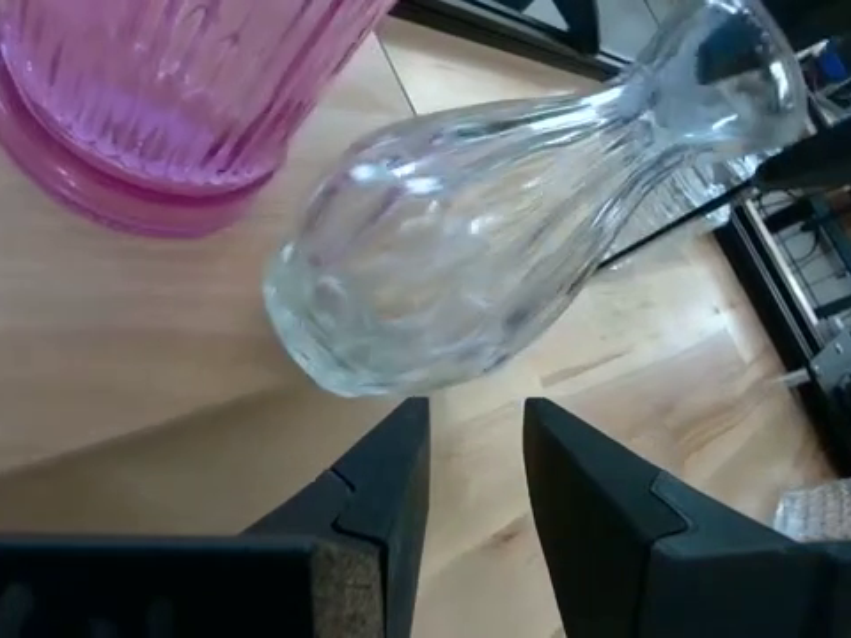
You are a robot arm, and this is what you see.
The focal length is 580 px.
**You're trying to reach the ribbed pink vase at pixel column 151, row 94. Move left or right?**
Left.

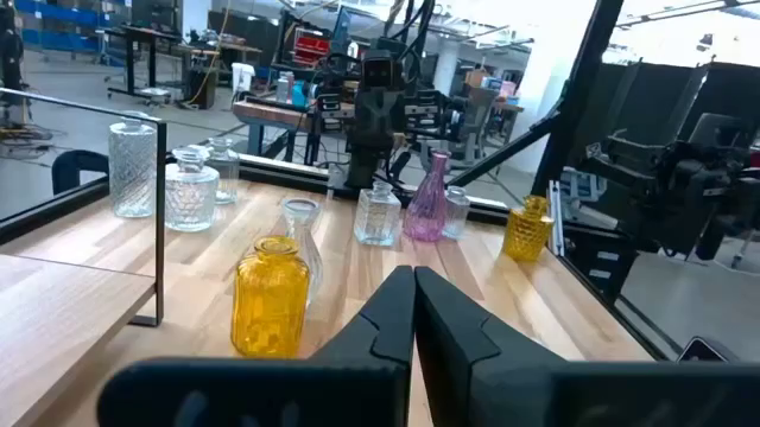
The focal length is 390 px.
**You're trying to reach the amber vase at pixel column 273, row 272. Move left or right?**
Left.

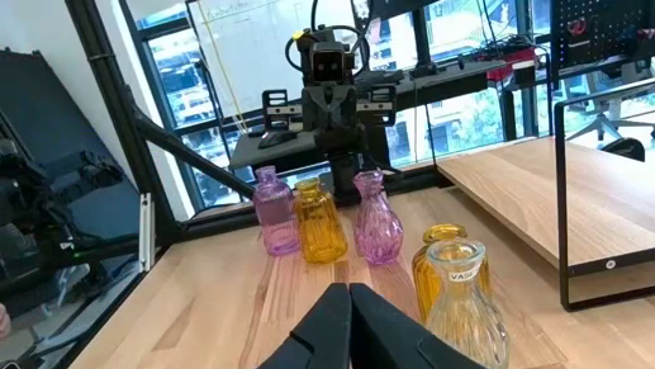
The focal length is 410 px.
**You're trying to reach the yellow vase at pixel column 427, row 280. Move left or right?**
Right.

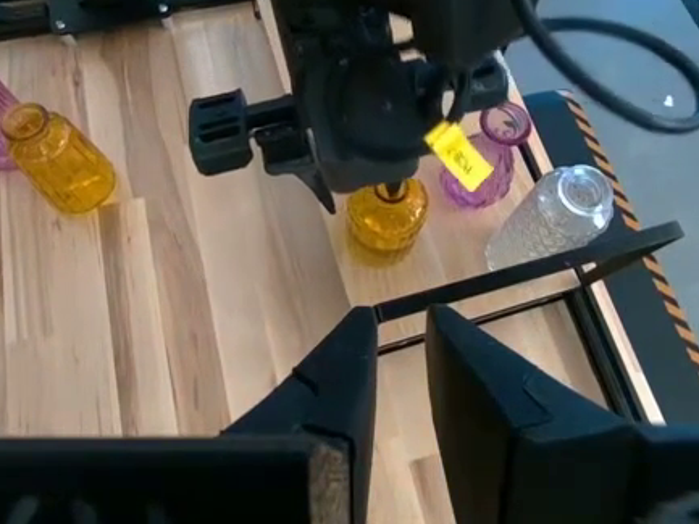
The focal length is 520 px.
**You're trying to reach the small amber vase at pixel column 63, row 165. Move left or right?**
Left.

